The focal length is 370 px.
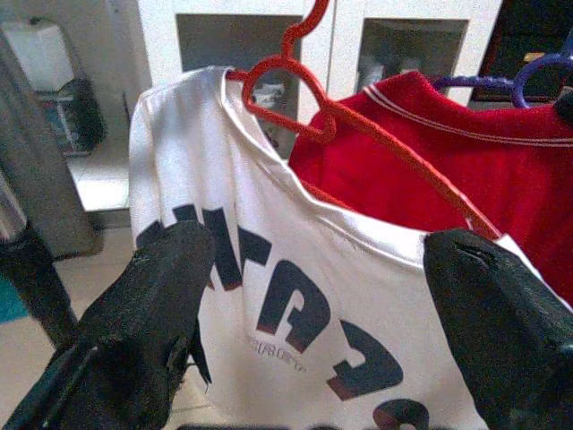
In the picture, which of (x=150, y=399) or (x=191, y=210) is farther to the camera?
(x=191, y=210)

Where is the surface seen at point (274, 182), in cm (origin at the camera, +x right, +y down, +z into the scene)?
(-1.1, -2.2, 25.2)

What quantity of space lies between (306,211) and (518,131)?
0.155m

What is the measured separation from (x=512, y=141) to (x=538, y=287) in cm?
22.3

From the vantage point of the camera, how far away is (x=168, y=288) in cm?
7.2

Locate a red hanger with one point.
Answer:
(295, 72)

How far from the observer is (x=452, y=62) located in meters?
0.811

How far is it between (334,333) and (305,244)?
0.263 feet

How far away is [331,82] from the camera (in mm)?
768

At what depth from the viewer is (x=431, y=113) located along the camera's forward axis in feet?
0.876

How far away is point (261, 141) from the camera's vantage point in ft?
0.819

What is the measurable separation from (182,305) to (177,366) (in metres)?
0.013

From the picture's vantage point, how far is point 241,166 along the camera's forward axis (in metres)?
0.266

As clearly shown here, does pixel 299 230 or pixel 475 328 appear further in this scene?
pixel 299 230

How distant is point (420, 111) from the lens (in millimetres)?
272

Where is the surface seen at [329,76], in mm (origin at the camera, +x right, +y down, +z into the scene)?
(82, -287, 758)

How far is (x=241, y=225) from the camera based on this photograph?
0.286 metres
